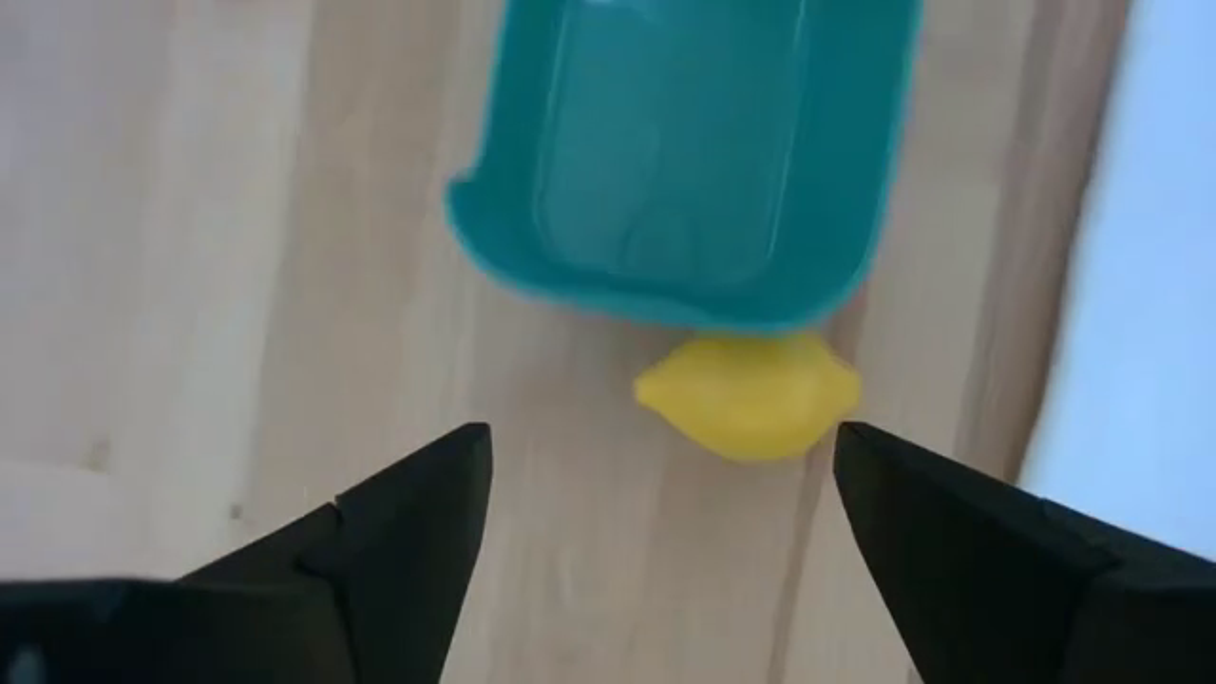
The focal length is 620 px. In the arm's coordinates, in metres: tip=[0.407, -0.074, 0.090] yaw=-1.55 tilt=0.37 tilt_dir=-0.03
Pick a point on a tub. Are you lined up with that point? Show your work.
Tub: pixel (686, 162)
Going straight down, the gripper lands at: (640, 412)
Offset right in the image ≈ 0.016 m
Offset up in the image ≈ 0.081 m
Image right, in the arm's axes = (cos(yaw), sin(yaw)) = (cos(-1.55), sin(-1.55)) = (0.021, -1.000)
Image up, in the arm's axes = (-sin(yaw), cos(yaw)) = (1.000, 0.021)
Move = offset right × image right + offset up × image up = 0.016 × (0.021, -1.000) + 0.081 × (1.000, 0.021) = (0.081, -0.014) m
Goal = tip + move = (0.407, -0.074) + (0.081, -0.014) = (0.488, -0.088) m
Length of the move = √(0.081² + (-0.014)²) = 0.082 m
Lined up (within 0.02 m)? 0.082 ≥ 0.02, so no
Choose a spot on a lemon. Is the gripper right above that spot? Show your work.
Lemon: pixel (747, 396)
Going straight down, the gripper lands at: (640, 412)
Offset right in the image ≈ 0.026 m
Offset up in the image ≈ 0.007 m
Image right, in the arm's axes = (cos(yaw), sin(yaw)) = (cos(-1.55), sin(-1.55)) = (0.021, -1.000)
Image up, in the arm's axes = (-sin(yaw), cos(yaw)) = (1.000, 0.021)
Move = offset right × image right + offset up × image up = 0.026 × (0.021, -1.000) + 0.007 × (1.000, 0.021) = (0.008, -0.026) m
Goal = tip + move = (0.407, -0.074) + (0.008, -0.026) = (0.415, -0.100) m
Length of the move = √(0.008² + (-0.026)²) = 0.027 m
Lined up (within 0.02 m)? 0.027 ≥ 0.02, so no
